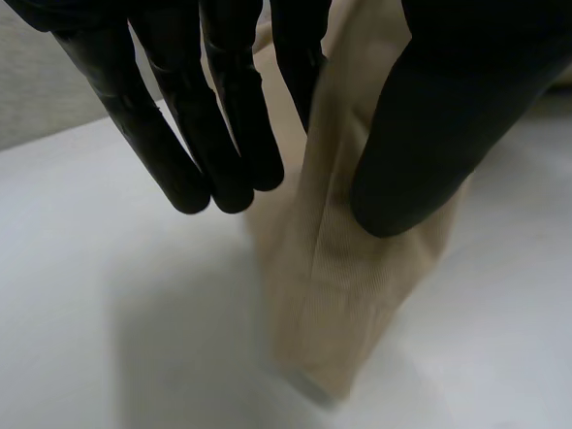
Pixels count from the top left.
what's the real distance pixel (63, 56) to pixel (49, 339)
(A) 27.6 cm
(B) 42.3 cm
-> B
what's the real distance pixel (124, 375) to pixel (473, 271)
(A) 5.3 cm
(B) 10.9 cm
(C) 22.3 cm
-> C
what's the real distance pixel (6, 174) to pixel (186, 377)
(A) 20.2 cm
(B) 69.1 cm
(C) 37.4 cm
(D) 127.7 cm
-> C
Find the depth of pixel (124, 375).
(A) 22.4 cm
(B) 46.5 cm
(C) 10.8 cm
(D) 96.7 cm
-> A
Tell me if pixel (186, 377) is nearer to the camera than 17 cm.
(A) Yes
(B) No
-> B
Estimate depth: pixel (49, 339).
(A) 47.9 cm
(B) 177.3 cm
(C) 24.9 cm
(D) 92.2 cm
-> C
